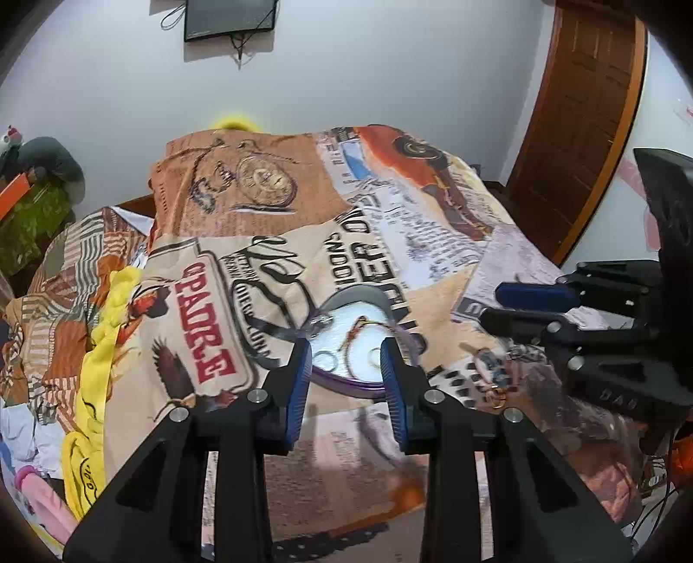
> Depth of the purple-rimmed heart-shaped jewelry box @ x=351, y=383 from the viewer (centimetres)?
The depth is 19.6 centimetres.
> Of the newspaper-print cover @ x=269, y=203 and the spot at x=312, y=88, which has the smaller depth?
Closer: the newspaper-print cover @ x=269, y=203
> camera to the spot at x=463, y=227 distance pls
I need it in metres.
It's roughly 0.426 metres from the lens.
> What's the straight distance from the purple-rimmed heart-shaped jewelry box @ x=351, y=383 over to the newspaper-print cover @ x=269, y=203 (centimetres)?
My estimate is 37.9 centimetres.
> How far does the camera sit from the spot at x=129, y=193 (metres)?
That's 1.014 metres.
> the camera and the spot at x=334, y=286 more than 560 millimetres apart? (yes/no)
no
